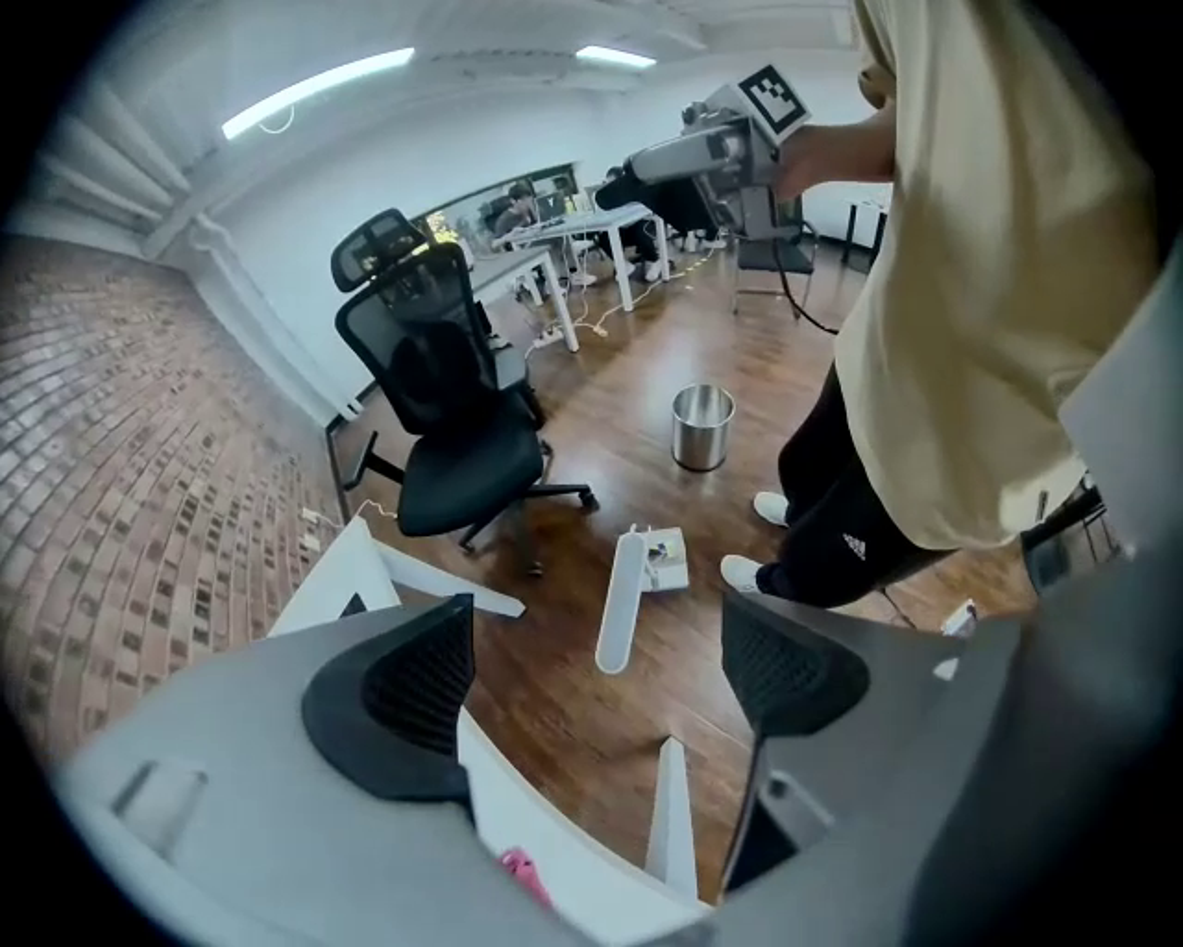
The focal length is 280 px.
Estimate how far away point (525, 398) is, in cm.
81.0
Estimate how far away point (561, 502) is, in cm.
124.9
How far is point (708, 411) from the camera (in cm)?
114.3
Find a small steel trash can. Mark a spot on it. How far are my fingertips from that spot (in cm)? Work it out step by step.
Where the fingertips would meet: at (614, 592), depth ≈ 11.0 cm
Small steel trash can: at (705, 409), depth ≈ 114.9 cm
Forward = object depth − fingertip depth = 114.9 − 11.0 = 103.9 cm
Right of the fingertips ≈ 46.7 cm
Down from the fingertips ≈ -28.7 cm
Distance = √(forward² + right² + down²) = √(103.9² + 46.7² + (-28.7)²) = 117.5 cm
